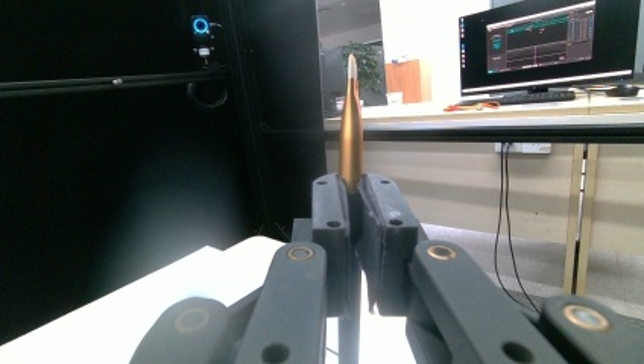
How far apart are the monitor at <549, 43> and the point at <227, 185> in real space, point to point (feet)?
4.8 ft
Looking at this photo, what's the depth of the point at <324, 169> (feet)?
4.4 ft
What depth does the camera see the monitor at <549, 43> at (feet)?
4.3 ft
farther from camera: the point at <91, 81> or the point at <462, 317>?
The point at <91, 81>
Find the distance between the point at <189, 144> and the camera. (Unit: feet)
4.4 ft
What is the depth value of the point at <492, 263> (feet)?
4.7 ft
